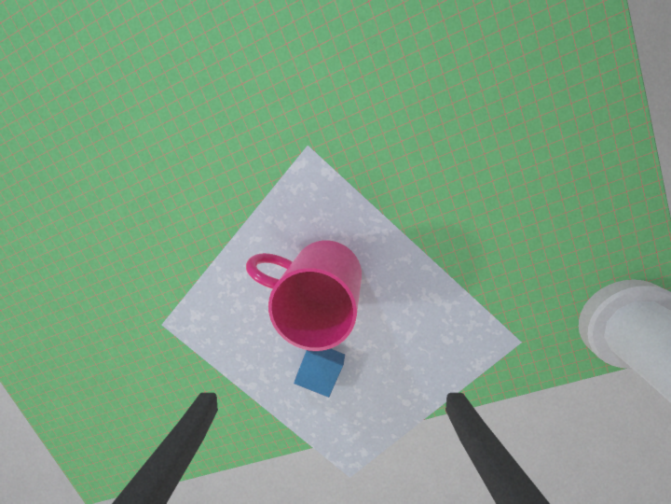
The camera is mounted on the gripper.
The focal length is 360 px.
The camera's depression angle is 73°.
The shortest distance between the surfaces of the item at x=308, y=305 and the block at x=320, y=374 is 4.7 centimetres.
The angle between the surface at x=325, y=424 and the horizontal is 0°.
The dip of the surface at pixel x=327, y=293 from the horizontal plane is 0°.
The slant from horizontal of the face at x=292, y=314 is 90°.
